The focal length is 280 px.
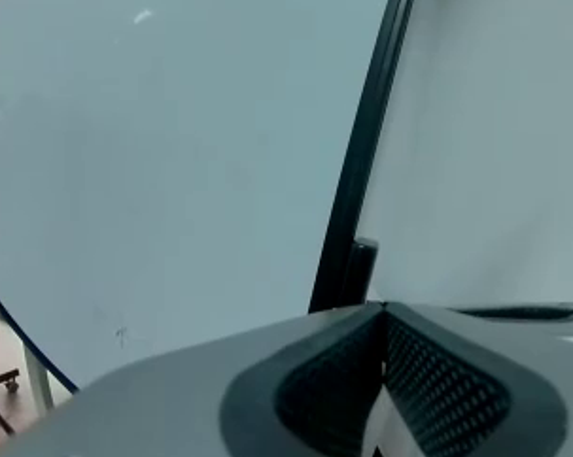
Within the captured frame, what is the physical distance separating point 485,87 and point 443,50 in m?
0.450

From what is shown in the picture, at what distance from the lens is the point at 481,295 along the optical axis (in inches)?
31.28

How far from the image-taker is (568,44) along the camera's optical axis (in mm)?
440

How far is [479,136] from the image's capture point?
0.834 meters

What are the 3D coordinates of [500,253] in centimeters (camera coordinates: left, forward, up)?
(-64.0, 72.9, -11.1)

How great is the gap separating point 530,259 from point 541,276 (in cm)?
6.0

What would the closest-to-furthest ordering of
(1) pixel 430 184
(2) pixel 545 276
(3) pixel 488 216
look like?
(2) pixel 545 276, (3) pixel 488 216, (1) pixel 430 184

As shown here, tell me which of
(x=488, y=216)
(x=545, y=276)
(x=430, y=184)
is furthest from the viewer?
(x=430, y=184)

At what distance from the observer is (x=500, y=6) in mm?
688

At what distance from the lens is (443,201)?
101.7cm

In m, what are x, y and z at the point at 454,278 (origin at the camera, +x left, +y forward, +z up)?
(-0.588, 0.925, -0.208)

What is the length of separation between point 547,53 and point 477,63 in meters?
0.348

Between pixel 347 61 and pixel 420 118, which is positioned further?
pixel 420 118

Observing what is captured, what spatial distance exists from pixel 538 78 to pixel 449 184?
0.526 m

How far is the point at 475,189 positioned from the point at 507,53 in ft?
1.761

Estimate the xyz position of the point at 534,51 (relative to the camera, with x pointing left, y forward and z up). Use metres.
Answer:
(-0.779, 0.567, 0.554)

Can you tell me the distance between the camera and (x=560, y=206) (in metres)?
0.523

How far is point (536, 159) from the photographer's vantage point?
59.6cm

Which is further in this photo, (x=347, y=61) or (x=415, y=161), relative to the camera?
(x=415, y=161)

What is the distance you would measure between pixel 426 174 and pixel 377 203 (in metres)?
0.375

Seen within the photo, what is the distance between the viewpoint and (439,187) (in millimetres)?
1046

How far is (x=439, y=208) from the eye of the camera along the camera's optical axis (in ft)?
3.403
